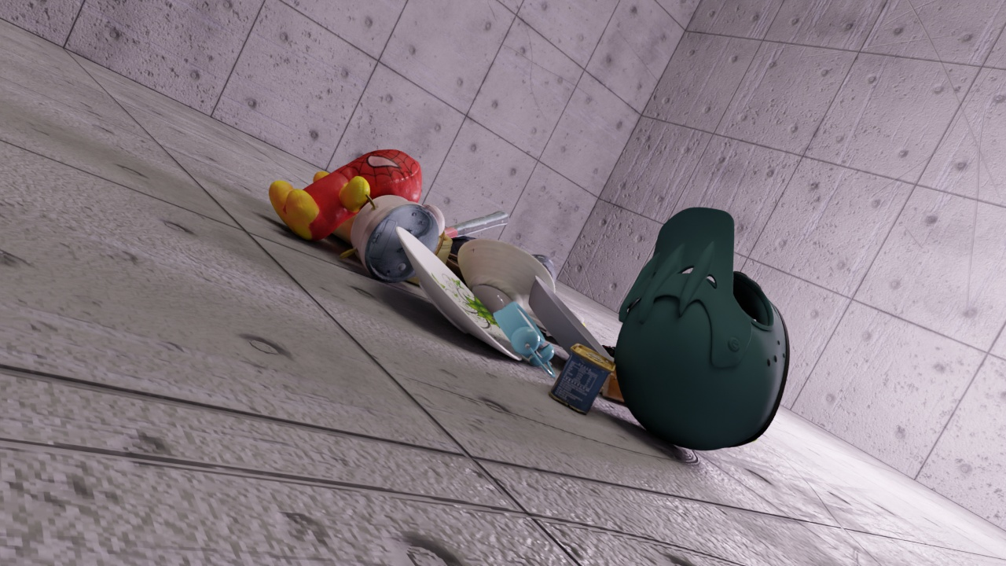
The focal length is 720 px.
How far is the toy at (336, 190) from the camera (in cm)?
103.3
